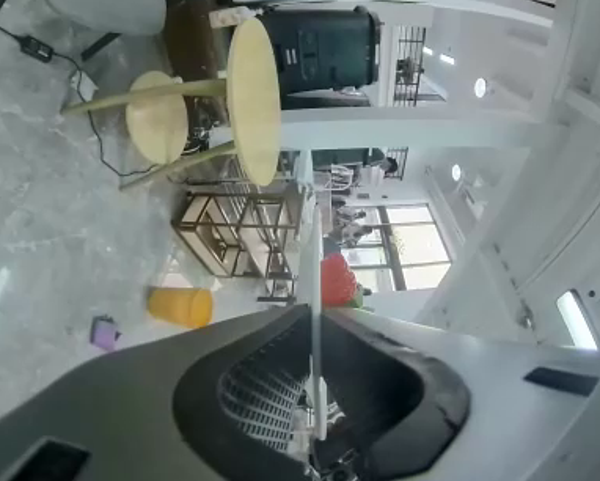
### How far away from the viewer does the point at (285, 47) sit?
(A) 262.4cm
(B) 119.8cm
(B)

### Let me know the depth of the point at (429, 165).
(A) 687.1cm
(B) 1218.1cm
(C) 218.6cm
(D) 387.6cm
(A)

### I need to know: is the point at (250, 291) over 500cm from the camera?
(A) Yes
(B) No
(B)

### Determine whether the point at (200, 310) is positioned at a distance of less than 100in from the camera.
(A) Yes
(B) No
(A)

